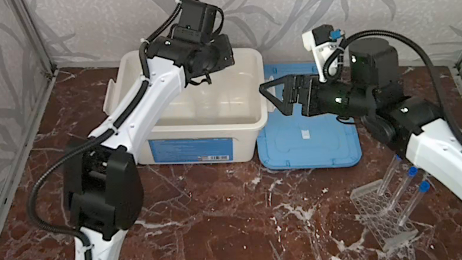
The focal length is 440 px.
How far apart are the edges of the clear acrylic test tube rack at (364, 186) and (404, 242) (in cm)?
13.7
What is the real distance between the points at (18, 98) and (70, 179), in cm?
66.8
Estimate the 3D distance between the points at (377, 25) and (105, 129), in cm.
86.9
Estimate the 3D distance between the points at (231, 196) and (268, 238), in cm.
12.4
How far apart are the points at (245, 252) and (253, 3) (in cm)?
61.1
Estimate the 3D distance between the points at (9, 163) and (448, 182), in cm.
99.2
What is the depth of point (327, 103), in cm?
69.8
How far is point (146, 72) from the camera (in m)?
0.66
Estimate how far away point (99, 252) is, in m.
0.60
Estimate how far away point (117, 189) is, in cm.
55.9
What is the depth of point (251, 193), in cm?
98.5
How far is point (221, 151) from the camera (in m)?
0.99
